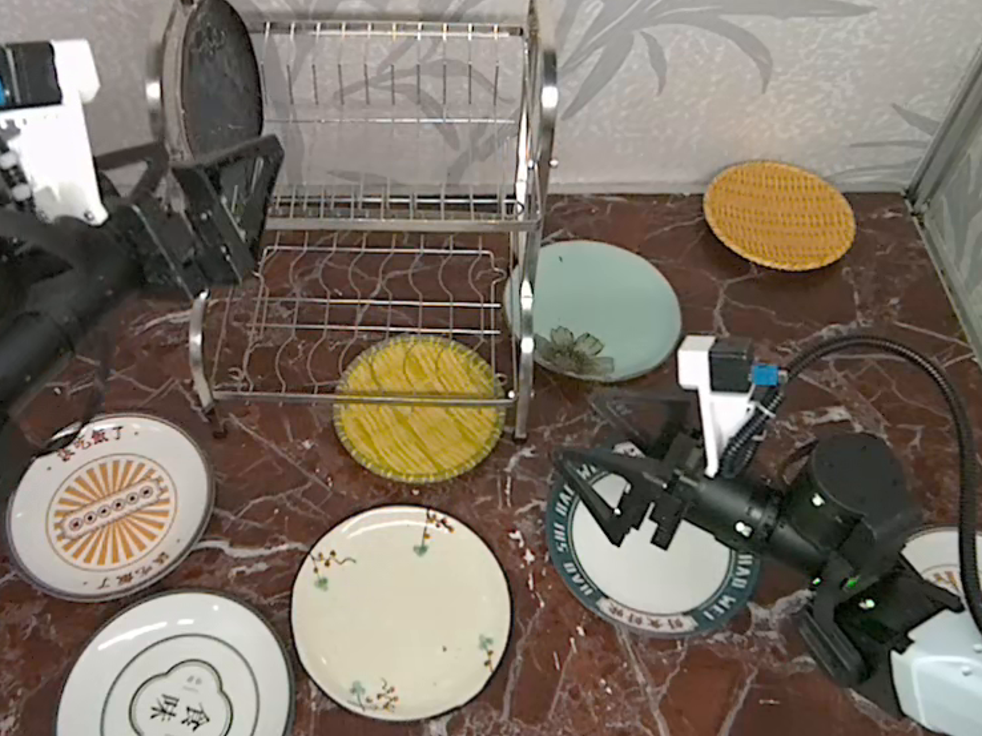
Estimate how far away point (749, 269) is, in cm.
117.3
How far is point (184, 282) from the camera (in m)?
0.500
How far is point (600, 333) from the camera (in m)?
1.094
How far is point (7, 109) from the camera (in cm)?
47.1
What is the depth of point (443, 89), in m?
1.152
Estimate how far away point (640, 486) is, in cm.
65.7
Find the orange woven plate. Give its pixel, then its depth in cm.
(785, 220), 121.5 cm
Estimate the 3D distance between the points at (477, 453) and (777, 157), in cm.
59.8
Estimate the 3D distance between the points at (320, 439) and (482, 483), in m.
0.175
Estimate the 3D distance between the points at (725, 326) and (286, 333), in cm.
50.2
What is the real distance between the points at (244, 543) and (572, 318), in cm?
43.7
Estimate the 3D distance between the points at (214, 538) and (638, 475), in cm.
47.1
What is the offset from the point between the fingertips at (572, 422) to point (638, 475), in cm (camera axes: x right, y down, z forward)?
3.0, 2.3, -8.7
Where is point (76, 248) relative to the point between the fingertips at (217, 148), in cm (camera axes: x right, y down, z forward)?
-5.2, 6.2, -9.1
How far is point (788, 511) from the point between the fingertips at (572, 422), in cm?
16.6
